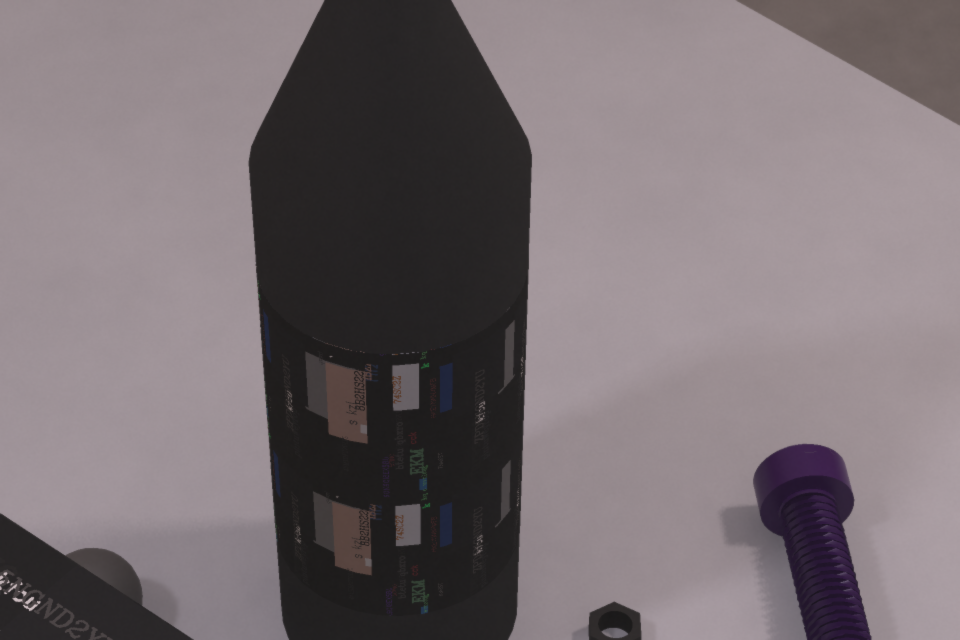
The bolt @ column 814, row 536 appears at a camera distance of 0.76 m.
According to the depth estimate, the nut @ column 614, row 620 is 0.76 m from the camera.
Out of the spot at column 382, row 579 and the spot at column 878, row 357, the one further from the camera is the spot at column 878, row 357.
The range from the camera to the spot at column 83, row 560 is 0.74 m.
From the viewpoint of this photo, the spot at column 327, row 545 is 0.70 m away.
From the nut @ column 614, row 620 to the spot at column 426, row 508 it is 0.11 m.
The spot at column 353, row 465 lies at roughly 0.67 m from the camera.
